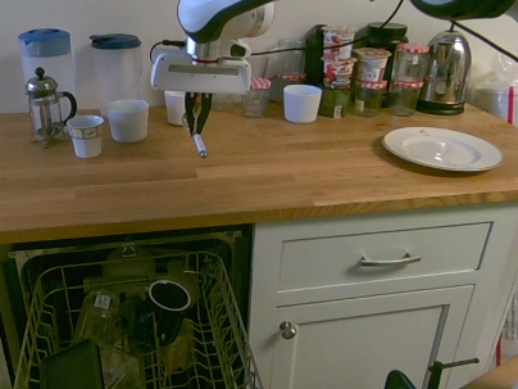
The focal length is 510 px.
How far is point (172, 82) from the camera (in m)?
1.007
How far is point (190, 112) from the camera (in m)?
1.049
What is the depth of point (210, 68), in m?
1.008
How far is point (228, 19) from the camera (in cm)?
79.9
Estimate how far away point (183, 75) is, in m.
1.004
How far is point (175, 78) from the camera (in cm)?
100.5
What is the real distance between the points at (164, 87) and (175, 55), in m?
0.067
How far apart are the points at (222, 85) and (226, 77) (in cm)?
1.7
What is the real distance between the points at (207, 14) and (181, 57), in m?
0.188
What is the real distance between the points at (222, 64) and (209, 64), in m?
0.028
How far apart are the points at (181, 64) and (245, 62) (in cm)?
12.5
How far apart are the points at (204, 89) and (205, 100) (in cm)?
2.8
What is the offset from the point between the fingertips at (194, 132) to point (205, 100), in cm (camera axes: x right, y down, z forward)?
2.3, -6.2, -4.1
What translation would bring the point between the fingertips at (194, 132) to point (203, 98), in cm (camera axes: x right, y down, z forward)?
1.8, -6.7, -4.4
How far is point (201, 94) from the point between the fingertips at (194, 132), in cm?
9.0
